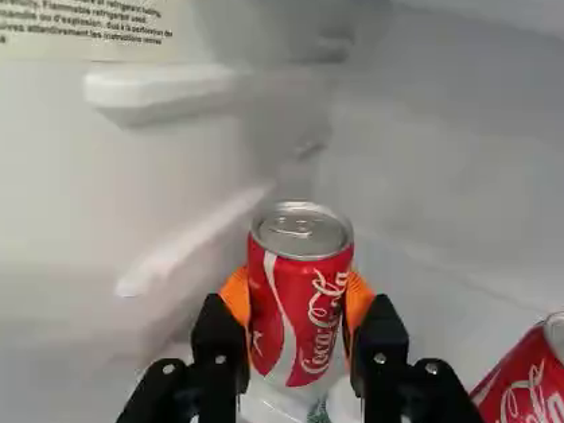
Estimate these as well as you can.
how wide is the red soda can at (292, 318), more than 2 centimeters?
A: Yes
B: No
A
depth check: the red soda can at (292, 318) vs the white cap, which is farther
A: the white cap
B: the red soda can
A
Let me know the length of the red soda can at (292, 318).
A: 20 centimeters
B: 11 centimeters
B
